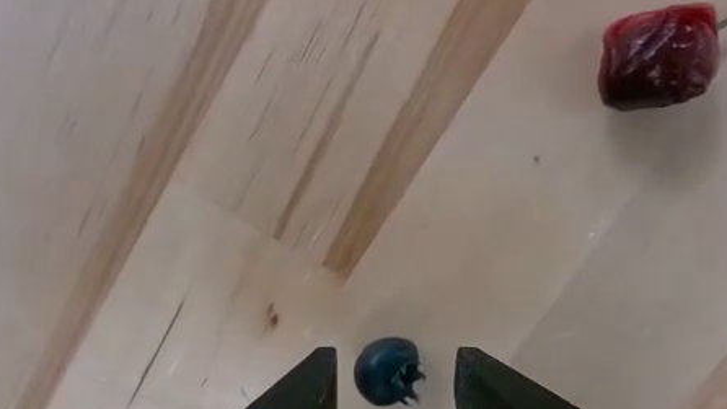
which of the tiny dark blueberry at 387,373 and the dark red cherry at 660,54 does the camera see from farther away The tiny dark blueberry.
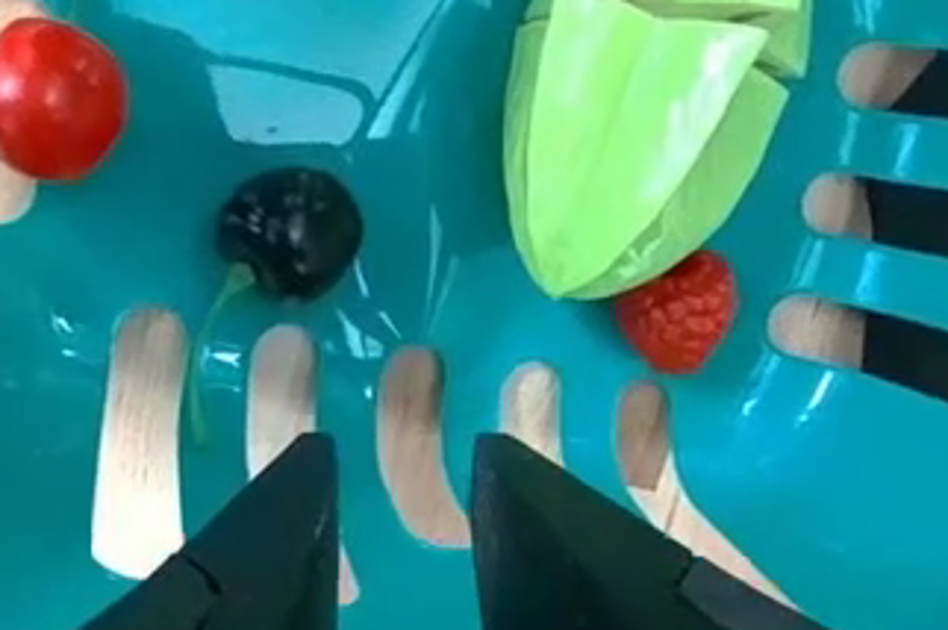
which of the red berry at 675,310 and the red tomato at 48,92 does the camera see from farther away The red berry.
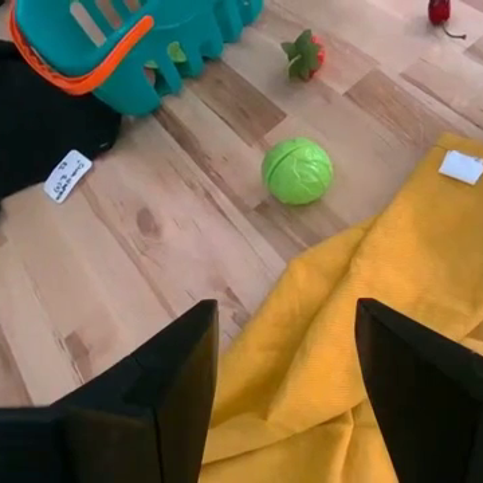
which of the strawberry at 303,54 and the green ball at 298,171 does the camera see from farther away The strawberry.
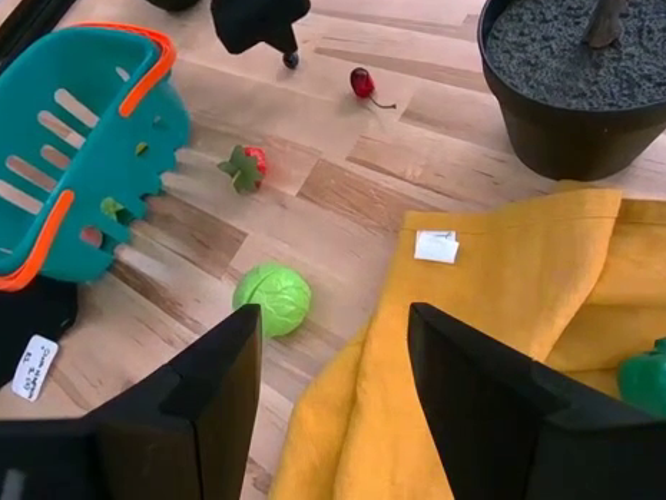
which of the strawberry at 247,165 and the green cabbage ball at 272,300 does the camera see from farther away The strawberry.
